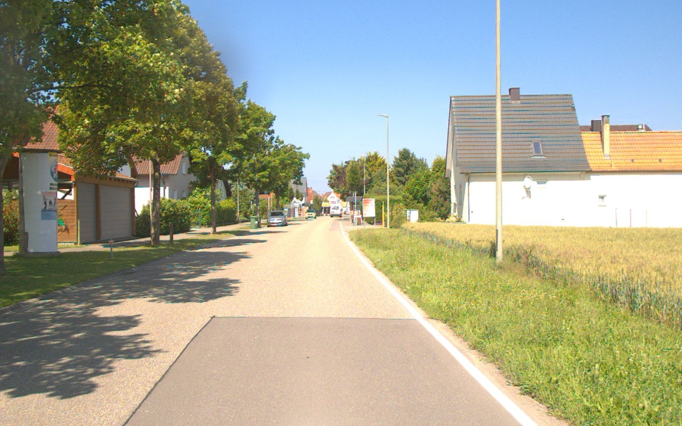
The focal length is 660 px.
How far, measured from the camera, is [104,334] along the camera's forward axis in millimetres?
8114

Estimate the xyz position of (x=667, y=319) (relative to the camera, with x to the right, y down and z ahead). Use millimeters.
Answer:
(4389, 1357, 8857)

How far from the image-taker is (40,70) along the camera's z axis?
15.1 metres

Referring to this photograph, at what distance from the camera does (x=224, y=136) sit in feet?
89.5

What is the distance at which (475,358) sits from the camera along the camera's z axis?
7.02 m

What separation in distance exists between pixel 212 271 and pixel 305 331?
27.1ft

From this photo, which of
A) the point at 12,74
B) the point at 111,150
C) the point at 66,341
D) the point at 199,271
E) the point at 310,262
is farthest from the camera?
the point at 111,150

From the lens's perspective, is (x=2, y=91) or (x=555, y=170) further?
(x=555, y=170)

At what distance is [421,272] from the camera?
44.5 ft

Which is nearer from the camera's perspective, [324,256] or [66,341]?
[66,341]

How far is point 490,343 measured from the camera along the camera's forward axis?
23.3ft

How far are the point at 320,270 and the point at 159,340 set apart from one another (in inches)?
346

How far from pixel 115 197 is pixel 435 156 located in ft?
112

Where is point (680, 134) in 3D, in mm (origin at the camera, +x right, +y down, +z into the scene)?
(25632, -5619, 49595)

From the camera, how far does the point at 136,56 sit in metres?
13.9

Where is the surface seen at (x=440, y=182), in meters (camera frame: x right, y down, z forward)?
(8.91, -2.60, 58.90)

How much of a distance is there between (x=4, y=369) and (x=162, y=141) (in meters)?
21.6

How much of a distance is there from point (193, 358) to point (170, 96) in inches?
366

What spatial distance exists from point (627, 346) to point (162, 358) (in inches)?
184

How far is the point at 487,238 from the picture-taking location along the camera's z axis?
70.3 ft

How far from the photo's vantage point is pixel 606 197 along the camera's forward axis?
47788mm

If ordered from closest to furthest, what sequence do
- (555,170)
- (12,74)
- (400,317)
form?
1. (400,317)
2. (12,74)
3. (555,170)

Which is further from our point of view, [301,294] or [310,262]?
[310,262]
